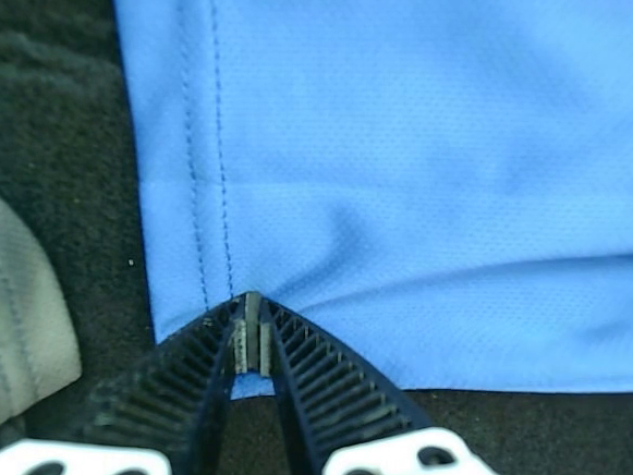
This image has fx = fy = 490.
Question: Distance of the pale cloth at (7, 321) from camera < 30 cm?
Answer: yes

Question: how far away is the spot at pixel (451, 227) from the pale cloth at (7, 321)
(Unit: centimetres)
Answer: about 11.3 cm

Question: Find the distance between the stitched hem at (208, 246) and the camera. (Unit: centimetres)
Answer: about 11.9 cm

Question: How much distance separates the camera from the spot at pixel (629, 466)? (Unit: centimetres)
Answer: about 14.3 cm

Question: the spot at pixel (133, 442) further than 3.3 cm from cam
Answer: yes

